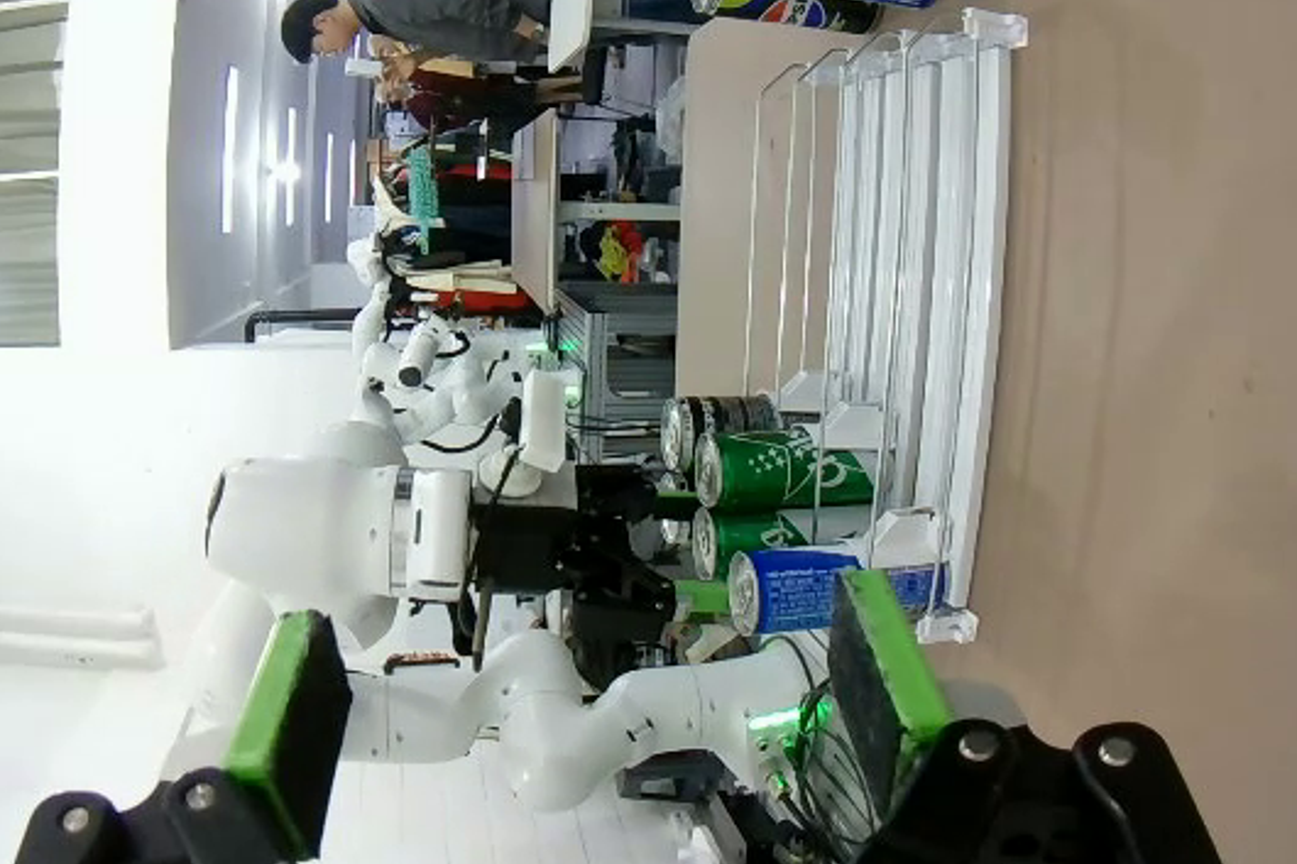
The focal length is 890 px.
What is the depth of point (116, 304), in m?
3.774
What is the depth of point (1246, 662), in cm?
30.1
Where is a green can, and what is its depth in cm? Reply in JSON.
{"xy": [750, 471], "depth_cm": 57.3}
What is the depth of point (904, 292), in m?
0.595
